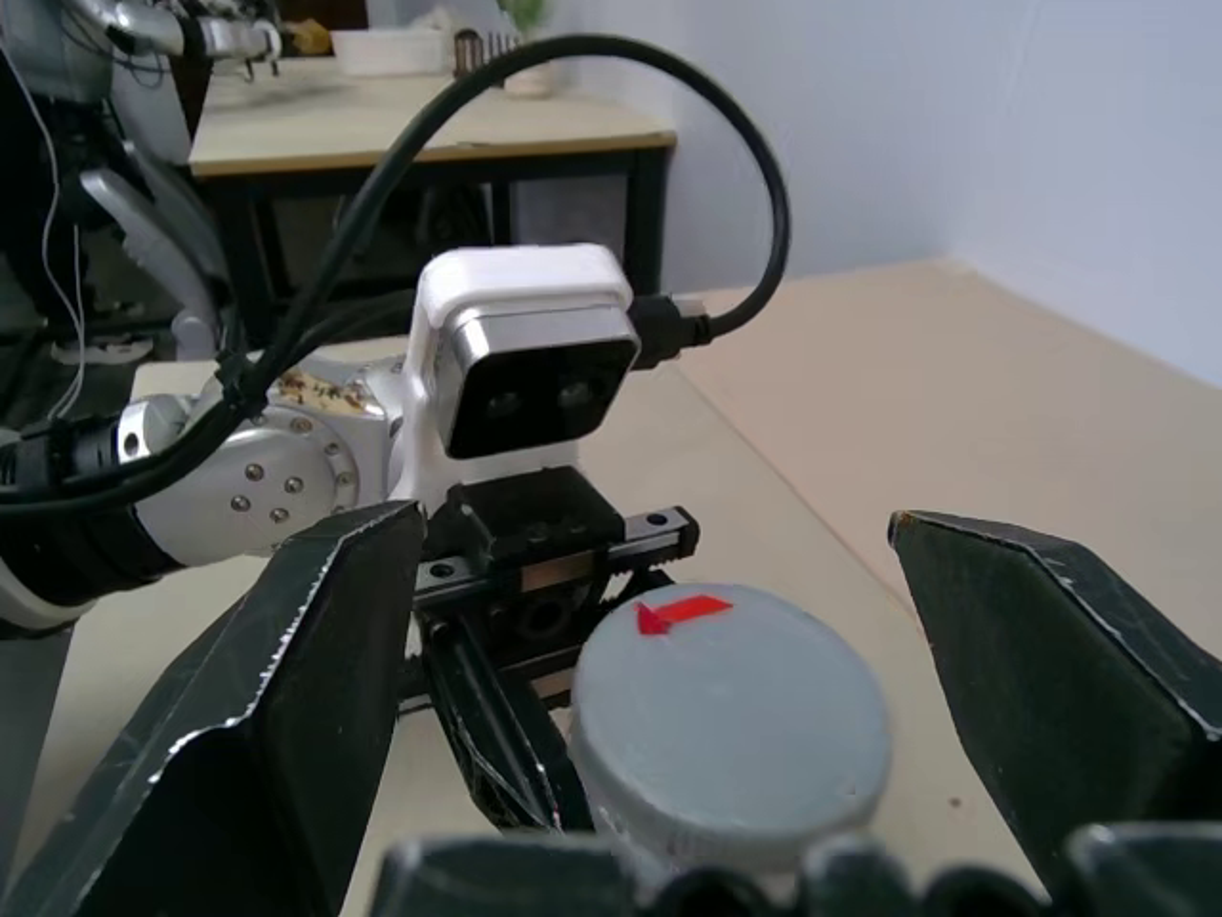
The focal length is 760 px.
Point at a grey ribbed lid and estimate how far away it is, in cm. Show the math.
Pixel: (732, 740)
Edges: (572, 706), (889, 747)
Span in the image = √((889 − 572)² + (747 − 706)²) = 320 px
Physical span ≈ 4.4 cm
Depth = focal length × physical span ÷ span in the image = 760 × 4.4 ÷ 320 = 10.5 cm
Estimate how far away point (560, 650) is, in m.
0.186
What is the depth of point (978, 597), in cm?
8.3
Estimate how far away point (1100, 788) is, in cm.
6.6
